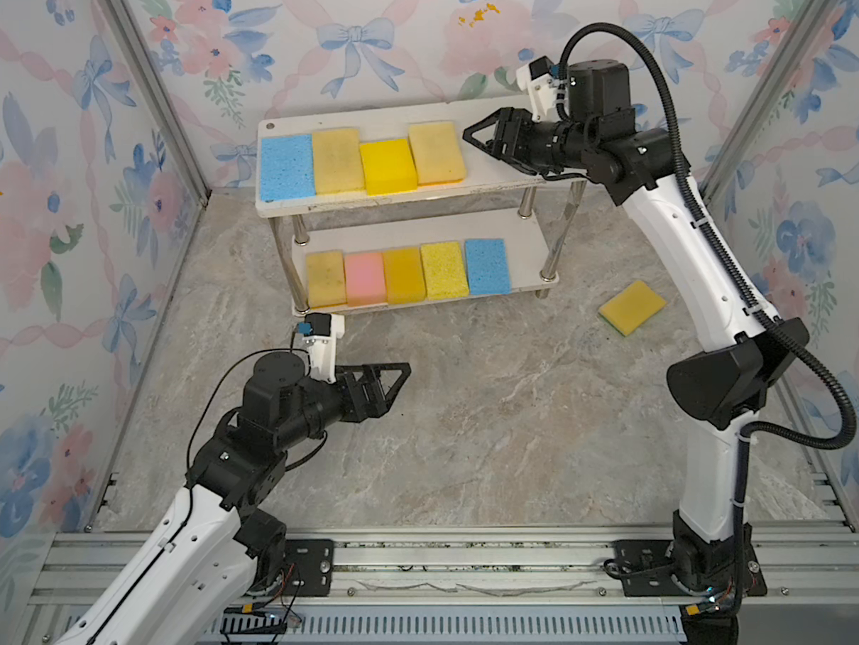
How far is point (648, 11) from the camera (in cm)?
94.4
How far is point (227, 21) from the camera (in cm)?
95.4
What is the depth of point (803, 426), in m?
0.941
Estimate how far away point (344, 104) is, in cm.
107.9
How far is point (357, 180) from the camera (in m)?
0.735
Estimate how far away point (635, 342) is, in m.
0.993
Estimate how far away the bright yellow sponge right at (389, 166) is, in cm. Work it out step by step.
Real size ≈ 7.4 cm
Edges: (363, 169), (415, 162)
Size in the image = √((415 − 363)² + (169 − 162)²) = 52 px
Focal length ≈ 530 px
Depth = focal length × real size / size in the image = 530 × 7.4 / 52 = 75.4 cm
